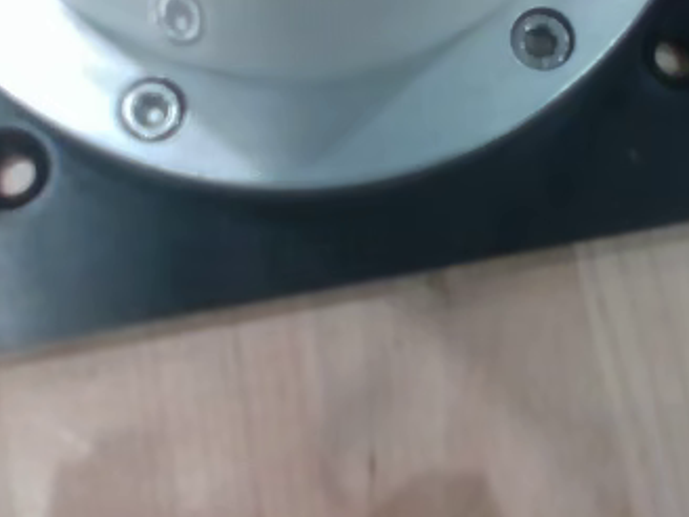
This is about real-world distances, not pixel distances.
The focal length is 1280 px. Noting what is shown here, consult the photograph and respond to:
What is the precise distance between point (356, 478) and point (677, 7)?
8.4 centimetres

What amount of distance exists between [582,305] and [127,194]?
0.068 m

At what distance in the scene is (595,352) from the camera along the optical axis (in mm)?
186

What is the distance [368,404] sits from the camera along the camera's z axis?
0.185 m

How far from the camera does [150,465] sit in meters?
0.184

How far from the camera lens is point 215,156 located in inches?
6.84

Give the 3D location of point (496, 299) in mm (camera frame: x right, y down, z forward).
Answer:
(22, 6, 187)

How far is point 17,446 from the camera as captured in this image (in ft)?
0.603

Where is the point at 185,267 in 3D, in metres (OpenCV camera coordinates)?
(-0.023, 0.001, 0.183)

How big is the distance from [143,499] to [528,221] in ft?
0.221

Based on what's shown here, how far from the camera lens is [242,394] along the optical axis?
0.185m

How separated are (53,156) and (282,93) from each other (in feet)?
0.118

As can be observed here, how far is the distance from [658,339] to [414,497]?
0.042 metres

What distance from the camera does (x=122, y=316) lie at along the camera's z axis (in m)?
0.182

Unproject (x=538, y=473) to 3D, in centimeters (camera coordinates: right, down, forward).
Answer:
(2.8, 3.1, 18.4)

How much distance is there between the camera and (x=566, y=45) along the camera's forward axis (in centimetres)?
17.5

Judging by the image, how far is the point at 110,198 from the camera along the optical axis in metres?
0.184
